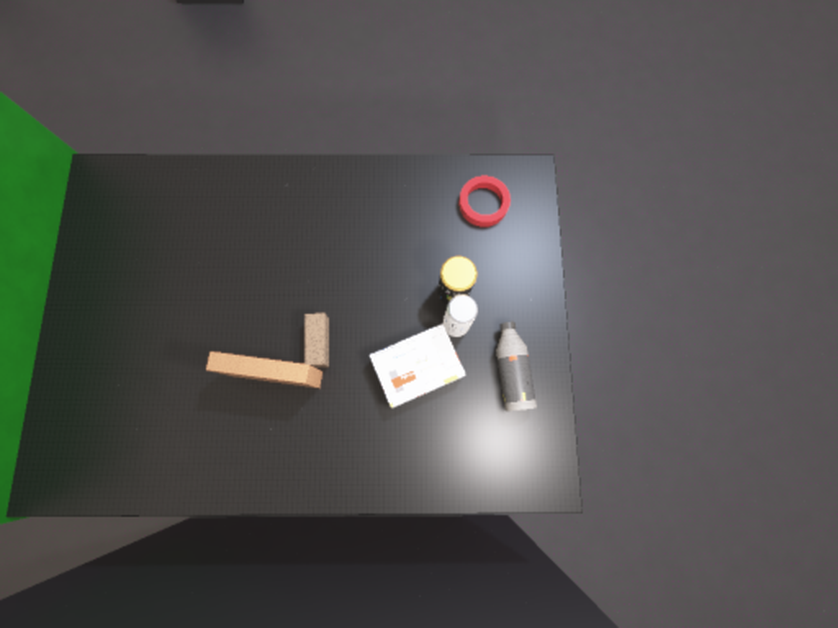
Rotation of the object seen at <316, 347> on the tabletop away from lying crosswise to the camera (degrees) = 87
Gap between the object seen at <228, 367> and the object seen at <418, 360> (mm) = 100
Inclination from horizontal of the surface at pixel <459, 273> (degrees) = 0
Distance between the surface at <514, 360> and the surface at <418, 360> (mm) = 180
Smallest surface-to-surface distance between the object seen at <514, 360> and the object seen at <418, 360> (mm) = 68
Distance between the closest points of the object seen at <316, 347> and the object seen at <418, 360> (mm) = 85
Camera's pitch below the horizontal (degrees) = 77
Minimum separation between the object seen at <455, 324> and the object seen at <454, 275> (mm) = 10
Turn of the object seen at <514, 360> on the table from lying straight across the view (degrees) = 84
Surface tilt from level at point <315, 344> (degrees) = 2
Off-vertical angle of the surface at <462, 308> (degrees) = 90
